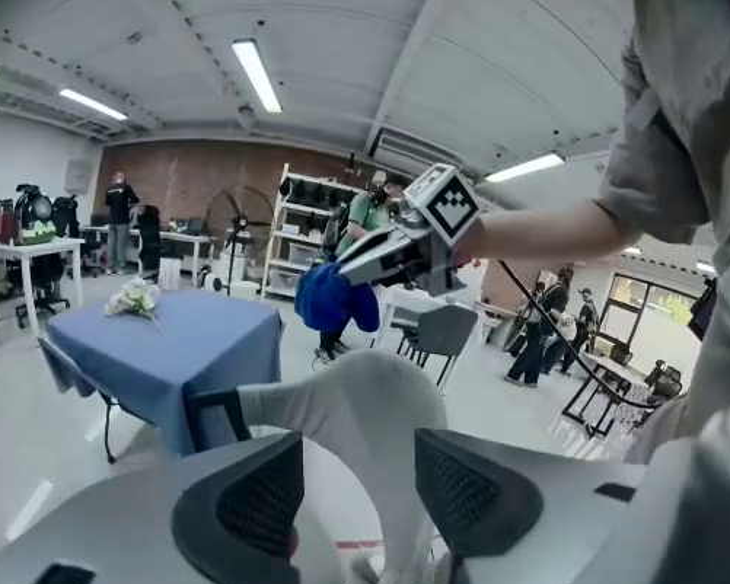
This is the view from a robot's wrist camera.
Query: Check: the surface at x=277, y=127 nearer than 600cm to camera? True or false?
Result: true
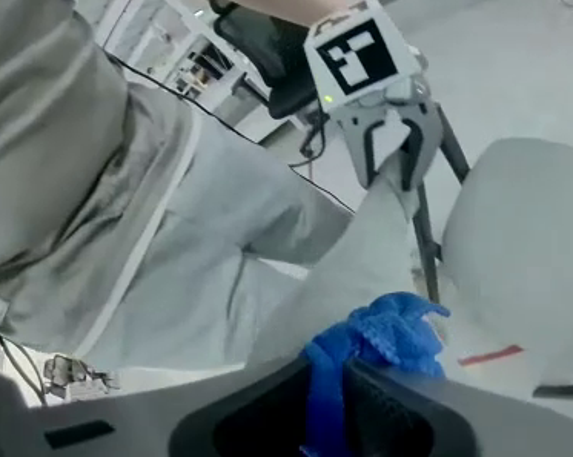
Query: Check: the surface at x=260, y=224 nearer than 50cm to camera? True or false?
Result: true
